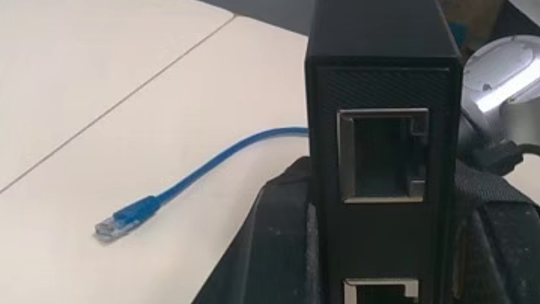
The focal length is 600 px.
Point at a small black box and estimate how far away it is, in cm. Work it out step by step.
Location: (382, 63)
Opposite edges: (313, 167), (453, 167)
Size in the image = 453 − 313 = 140 px
Real size ≈ 1.9 cm
Distance from the camera = focal length × real size / size in the image = 600 × 1.9 / 140 = 8.1 cm
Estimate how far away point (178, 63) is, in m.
0.523
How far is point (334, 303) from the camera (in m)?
0.087
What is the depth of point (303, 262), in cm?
6.7
